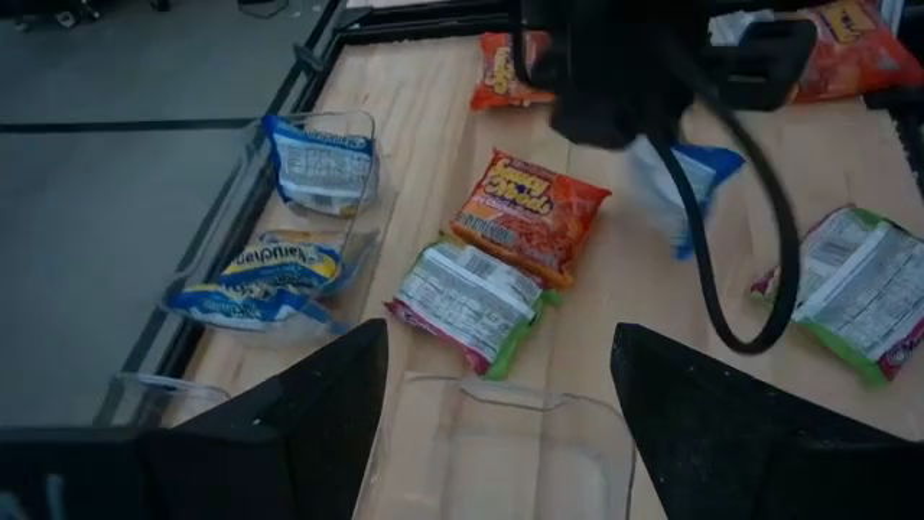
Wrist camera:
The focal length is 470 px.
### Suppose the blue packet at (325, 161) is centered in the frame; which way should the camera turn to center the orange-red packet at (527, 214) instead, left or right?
Right

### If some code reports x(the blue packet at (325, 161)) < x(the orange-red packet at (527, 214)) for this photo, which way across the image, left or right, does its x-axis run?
Right

